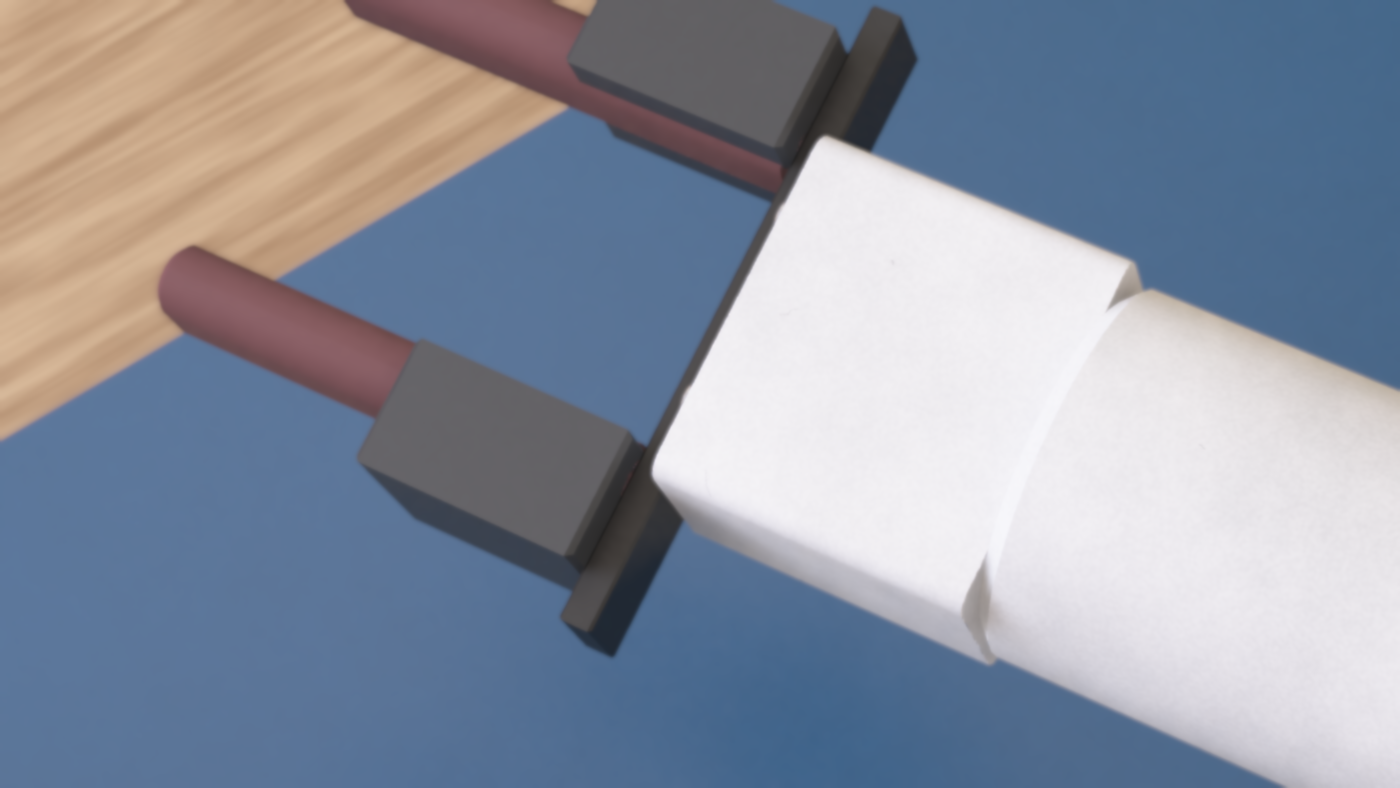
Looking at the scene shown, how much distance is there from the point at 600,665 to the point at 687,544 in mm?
31

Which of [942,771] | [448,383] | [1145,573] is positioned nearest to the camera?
[1145,573]

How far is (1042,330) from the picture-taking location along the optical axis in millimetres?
636

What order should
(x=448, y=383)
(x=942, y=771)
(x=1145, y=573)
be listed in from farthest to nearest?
(x=942, y=771), (x=448, y=383), (x=1145, y=573)

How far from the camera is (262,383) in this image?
2.746 feet

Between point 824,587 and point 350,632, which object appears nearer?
point 824,587

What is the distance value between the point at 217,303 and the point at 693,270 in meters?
0.186

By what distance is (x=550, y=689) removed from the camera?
2.644ft

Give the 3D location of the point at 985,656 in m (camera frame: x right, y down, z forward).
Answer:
(0.046, 0.043, 0.654)

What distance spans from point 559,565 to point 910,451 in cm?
6.3

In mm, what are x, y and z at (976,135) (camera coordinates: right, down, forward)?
(59, -55, 854)

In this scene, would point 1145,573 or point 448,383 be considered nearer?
point 1145,573

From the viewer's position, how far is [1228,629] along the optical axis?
0.610 metres

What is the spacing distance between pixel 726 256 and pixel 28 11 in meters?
1.101

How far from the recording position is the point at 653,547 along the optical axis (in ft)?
2.165

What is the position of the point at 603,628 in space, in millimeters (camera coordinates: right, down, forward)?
(-16, 38, 653)

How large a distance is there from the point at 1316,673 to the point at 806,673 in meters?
0.212

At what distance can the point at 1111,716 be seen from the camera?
799mm

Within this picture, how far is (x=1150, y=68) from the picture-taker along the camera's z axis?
85.9cm

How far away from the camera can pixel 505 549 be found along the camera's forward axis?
669mm

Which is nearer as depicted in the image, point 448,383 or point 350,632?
point 448,383

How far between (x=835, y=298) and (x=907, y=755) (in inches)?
6.94

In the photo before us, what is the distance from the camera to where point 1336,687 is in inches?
23.81
